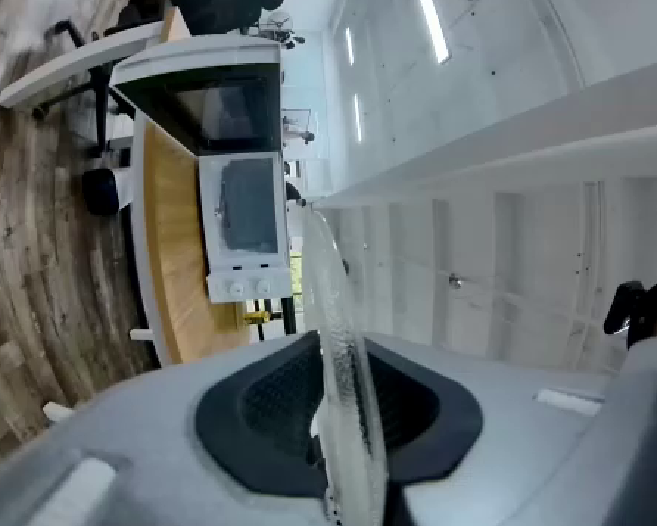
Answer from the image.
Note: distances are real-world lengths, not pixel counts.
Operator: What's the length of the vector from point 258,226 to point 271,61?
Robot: 453 millimeters.
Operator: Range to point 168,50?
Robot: 169 millimeters.
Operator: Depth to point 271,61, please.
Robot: 205 millimeters.
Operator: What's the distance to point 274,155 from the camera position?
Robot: 559 millimeters.
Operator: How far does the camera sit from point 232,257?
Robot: 621 millimeters.
